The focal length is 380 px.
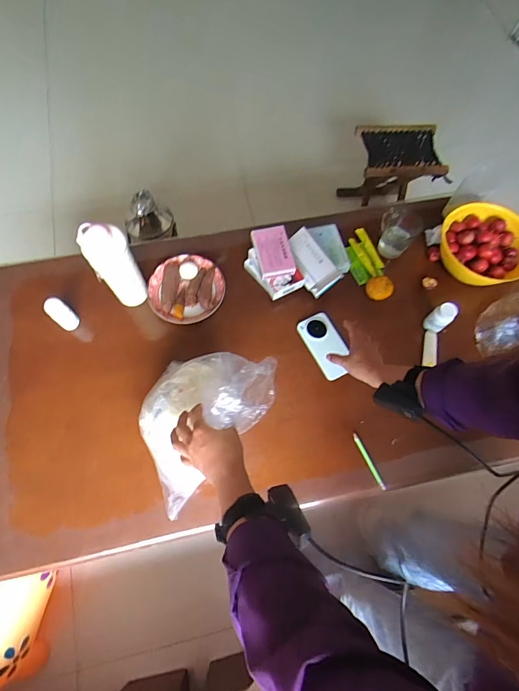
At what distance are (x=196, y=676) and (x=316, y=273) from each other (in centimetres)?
98.3

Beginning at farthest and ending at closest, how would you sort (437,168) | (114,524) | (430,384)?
(437,168), (114,524), (430,384)

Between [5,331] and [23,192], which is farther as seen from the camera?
[23,192]

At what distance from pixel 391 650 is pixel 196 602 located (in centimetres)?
58.9

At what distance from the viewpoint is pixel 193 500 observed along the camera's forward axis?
27.90 inches

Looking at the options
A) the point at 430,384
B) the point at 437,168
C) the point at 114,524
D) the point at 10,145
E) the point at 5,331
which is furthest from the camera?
the point at 10,145

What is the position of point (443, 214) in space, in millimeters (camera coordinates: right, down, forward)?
(392, -279, 815)

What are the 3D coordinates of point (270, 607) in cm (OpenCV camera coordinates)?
(0.8, 19.7, 28.7)

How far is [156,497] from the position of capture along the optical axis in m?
0.702

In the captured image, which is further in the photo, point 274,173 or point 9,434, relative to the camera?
point 274,173

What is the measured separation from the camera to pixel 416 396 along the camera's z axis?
0.499m

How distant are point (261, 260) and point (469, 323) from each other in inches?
17.43

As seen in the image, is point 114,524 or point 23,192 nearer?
point 114,524

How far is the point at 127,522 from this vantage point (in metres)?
0.683

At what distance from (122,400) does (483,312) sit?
2.483ft

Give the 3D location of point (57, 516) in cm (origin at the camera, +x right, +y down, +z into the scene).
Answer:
(-36.1, 30.5, 68.2)

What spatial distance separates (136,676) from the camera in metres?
0.910

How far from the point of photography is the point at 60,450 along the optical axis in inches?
28.78

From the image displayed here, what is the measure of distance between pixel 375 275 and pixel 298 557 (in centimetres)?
64.3

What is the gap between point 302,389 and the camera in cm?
75.5

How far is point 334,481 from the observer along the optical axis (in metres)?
0.767

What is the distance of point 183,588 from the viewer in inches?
38.43

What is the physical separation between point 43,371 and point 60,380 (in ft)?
0.129
